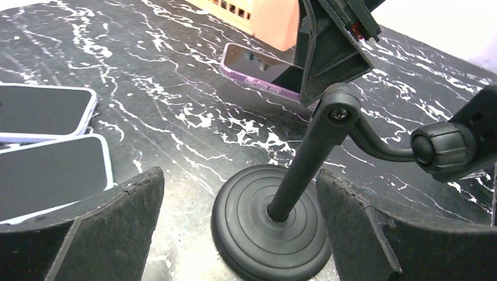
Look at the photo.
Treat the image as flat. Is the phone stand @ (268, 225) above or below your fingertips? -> Below.
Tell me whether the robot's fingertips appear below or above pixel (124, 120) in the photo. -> Below.
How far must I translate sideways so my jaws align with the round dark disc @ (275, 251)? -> Right: 2.8 cm.
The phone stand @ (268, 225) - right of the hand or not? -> Yep.
